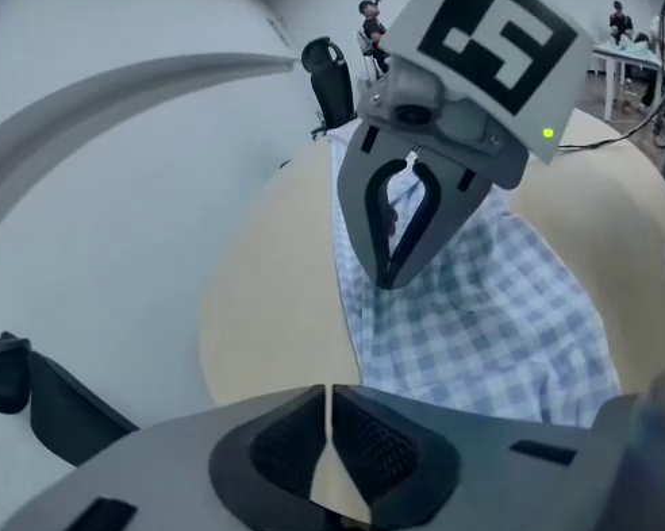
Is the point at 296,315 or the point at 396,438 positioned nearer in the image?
the point at 396,438

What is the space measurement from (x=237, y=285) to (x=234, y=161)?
101.4cm

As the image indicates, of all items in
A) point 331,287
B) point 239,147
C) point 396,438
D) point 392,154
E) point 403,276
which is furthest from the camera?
point 239,147

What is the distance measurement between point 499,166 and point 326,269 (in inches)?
8.23

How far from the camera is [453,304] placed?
161mm

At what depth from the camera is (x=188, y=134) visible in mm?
793

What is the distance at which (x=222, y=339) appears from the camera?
290 millimetres

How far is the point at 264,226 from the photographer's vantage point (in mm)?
463

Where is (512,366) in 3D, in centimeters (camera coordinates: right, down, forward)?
(13.1, 7.0, 10.9)

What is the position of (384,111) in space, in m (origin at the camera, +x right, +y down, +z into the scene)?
(0.030, -0.089, 0.102)

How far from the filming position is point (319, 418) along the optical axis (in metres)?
0.09

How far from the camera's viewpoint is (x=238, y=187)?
103.9 cm

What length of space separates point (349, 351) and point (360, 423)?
10.6cm

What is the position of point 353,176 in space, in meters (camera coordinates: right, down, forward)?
(0.014, -0.059, 0.130)

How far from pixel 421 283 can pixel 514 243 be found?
0.10 metres

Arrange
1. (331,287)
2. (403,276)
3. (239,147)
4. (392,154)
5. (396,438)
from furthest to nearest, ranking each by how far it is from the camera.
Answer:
1. (239,147)
2. (331,287)
3. (403,276)
4. (392,154)
5. (396,438)

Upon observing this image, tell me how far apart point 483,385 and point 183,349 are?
805 mm

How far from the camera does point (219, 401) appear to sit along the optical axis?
0.22 metres

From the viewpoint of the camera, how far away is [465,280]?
0.17 metres

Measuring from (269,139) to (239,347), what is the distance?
65.44 inches

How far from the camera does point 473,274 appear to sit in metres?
0.17

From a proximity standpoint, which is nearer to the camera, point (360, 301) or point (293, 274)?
point (360, 301)
